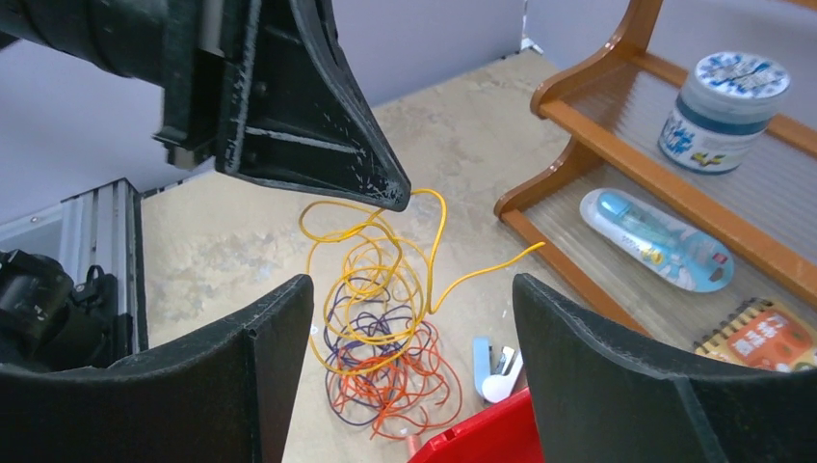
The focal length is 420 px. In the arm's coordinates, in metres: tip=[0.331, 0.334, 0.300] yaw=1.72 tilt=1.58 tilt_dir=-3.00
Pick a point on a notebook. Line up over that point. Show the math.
Notebook: pixel (764, 338)
Where the gripper would land: (449, 436)
Gap right in the picture ≈ 0.285 m
Gap up in the picture ≈ 0.082 m
Picture right, in the arm's axes = (cos(yaw), sin(yaw)) = (cos(1.72), sin(1.72)) = (-0.149, 0.989)
Picture up, in the arm's axes = (-sin(yaw), cos(yaw)) = (-0.989, -0.149)
Move = gap right * picture right + gap up * picture up = 0.285 * (-0.149, 0.989) + 0.082 * (-0.989, -0.149) = (-0.124, 0.270) m
New position = tip + move = (0.331, 0.334) + (-0.124, 0.270) = (0.207, 0.604) m
Length of the move = sqrt((-0.124)^2 + 0.270^2) = 0.297 m
Lined up to begin with (within 0.02 m)? 0.297 >= 0.02, so no
